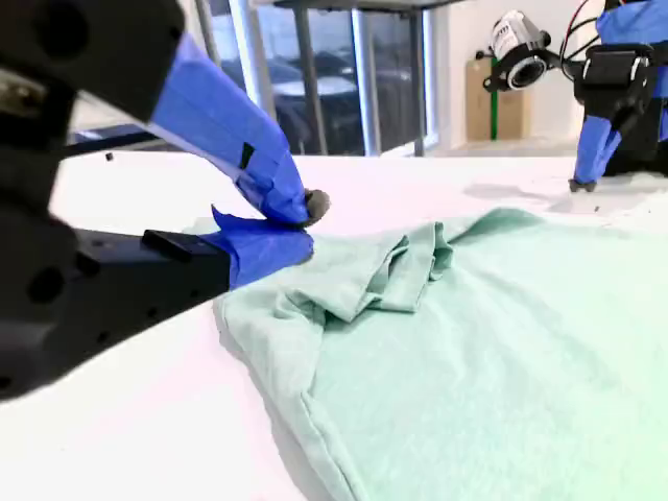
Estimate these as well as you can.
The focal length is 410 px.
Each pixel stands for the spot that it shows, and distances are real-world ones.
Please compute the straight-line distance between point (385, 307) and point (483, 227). around 3.6 inches
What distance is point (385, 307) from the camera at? around 6.8 inches
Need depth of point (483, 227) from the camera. around 9.1 inches
